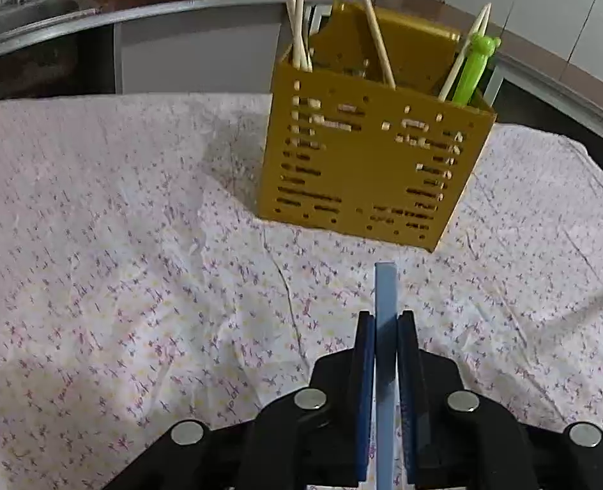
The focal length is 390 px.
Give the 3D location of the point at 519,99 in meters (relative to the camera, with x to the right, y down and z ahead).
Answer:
(0.636, -0.439, 0.991)

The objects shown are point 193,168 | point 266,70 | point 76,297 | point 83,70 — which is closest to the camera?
point 76,297

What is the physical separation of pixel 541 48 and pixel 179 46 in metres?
1.370

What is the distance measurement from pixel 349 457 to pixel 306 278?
218 millimetres

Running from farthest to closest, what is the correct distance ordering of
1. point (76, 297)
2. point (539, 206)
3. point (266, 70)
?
1. point (266, 70)
2. point (539, 206)
3. point (76, 297)

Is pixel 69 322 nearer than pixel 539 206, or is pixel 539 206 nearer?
pixel 69 322

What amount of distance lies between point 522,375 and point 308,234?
0.197 m

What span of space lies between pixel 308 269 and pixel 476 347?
13.4 cm

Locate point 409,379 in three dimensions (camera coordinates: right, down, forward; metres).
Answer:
(0.024, 0.031, 0.084)

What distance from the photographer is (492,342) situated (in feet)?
0.856

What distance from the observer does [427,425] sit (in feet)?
0.229

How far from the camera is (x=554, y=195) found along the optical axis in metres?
0.420

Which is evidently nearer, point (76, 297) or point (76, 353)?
point (76, 353)

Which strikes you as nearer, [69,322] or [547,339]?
[69,322]

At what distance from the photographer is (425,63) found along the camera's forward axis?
11.25 inches

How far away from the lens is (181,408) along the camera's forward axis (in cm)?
20.2

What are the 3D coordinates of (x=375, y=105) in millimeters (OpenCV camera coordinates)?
(46, -91, 242)

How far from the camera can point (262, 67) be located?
1201 millimetres

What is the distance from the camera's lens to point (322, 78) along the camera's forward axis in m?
0.234

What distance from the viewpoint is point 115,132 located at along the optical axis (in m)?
0.371

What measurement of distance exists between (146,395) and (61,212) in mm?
174

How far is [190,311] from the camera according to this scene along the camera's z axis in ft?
0.811

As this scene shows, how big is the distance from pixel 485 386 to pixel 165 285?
22.6 cm
